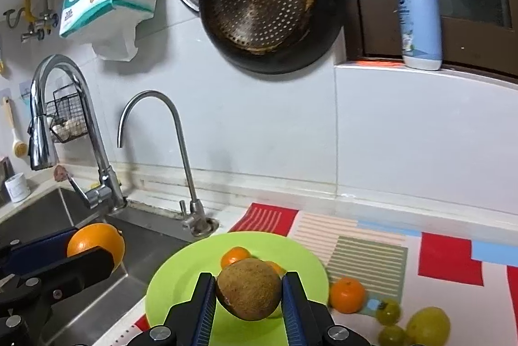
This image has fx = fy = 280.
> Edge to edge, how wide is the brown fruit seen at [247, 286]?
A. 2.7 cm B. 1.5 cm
A
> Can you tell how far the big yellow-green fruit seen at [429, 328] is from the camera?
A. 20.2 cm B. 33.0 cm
A
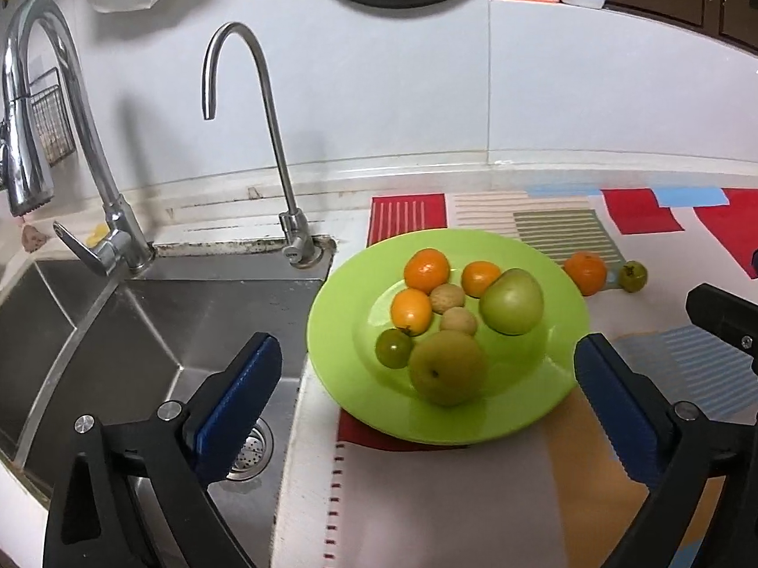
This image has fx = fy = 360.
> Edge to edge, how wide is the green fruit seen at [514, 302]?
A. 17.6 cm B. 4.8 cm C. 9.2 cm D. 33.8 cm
B
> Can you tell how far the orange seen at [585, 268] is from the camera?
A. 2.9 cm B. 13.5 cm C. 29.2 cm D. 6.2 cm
C
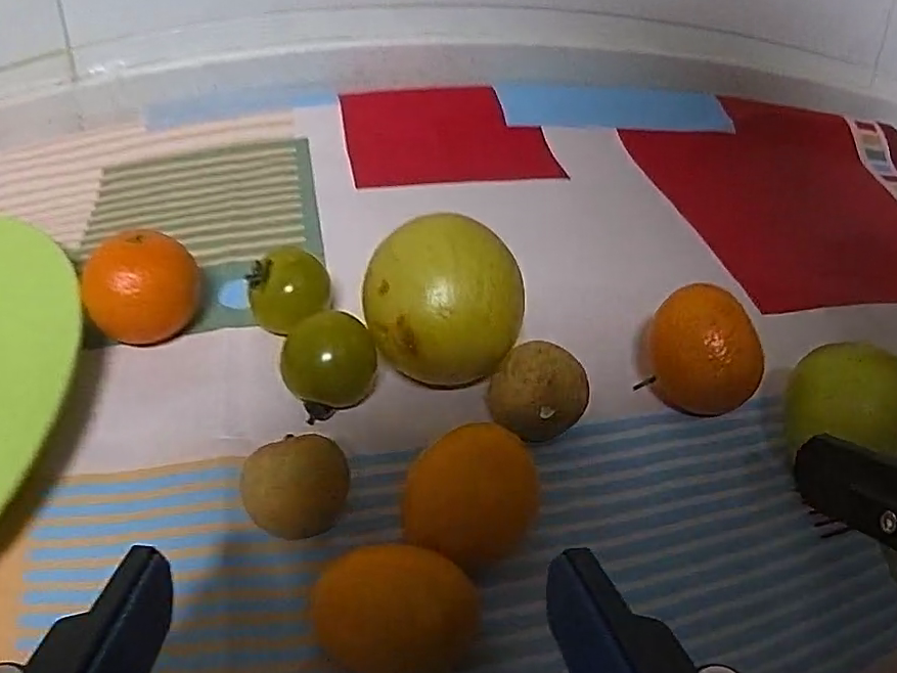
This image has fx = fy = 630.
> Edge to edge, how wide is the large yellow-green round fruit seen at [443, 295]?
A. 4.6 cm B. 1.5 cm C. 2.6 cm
A
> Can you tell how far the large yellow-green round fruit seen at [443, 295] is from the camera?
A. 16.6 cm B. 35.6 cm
A
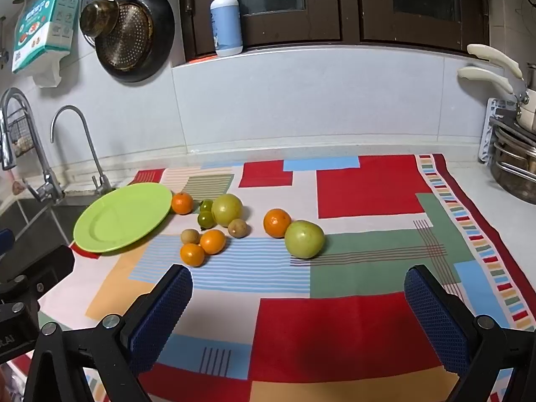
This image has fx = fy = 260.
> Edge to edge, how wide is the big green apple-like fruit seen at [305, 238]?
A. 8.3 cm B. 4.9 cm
B
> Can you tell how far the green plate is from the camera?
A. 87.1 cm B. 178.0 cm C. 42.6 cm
C
